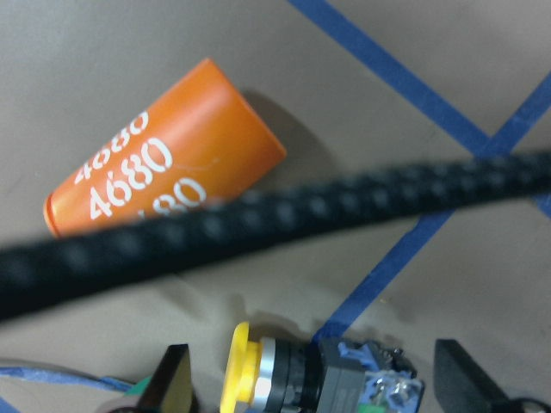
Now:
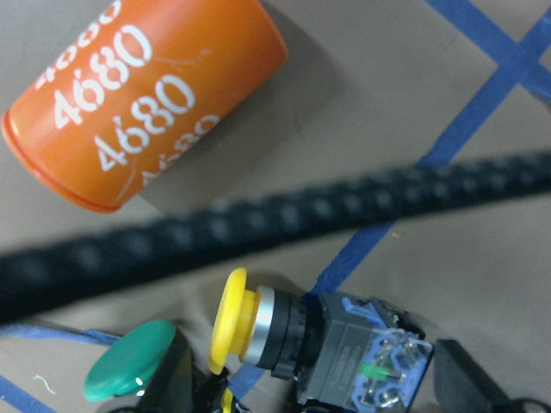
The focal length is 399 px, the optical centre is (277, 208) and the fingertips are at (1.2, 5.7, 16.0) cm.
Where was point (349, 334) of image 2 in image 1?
[345, 379]
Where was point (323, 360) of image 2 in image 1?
[323, 404]
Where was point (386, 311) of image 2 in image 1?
[381, 350]
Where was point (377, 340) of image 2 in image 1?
[371, 382]
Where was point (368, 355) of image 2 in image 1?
[364, 396]
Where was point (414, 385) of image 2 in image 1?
out of view
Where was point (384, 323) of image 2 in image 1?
[377, 364]
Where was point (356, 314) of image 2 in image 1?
[351, 358]
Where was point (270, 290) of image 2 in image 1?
[272, 340]
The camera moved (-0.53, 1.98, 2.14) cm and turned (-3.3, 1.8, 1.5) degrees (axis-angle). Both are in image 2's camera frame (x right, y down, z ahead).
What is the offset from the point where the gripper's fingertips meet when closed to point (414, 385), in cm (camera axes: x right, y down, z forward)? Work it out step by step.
Match in image 1: out of view, so can't triangulate
Estimated depth ≈ 14.5 cm
Right of the camera = (x − centre x) × depth / focal length = (414 − 277) × 14.5 / 399 = 5.0 cm
Down from the camera = (y − centre y) × depth / focal length = (385 − 208) × 14.5 / 399 = 6.4 cm
Offset = (right, down, depth) − fingertips = (5.0, 6.4, 14.5) − (1.2, 5.7, 16.0) = (3.8, 0.7, -1.5) cm
Between the fingers? maybe
